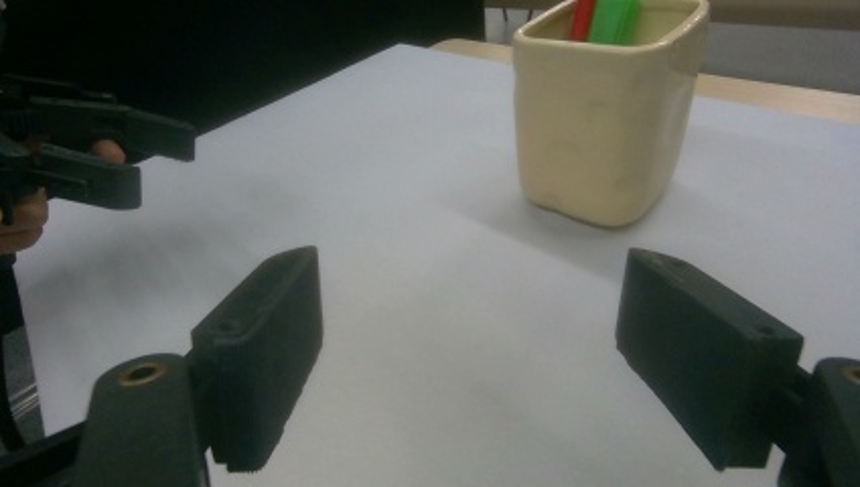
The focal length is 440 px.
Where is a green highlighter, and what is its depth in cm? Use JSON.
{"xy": [613, 25], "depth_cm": 24.9}
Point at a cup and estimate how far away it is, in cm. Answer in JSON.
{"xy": [601, 96], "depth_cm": 21.6}
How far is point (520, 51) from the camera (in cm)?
23.4
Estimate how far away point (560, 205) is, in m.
0.279
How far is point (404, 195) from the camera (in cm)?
33.9
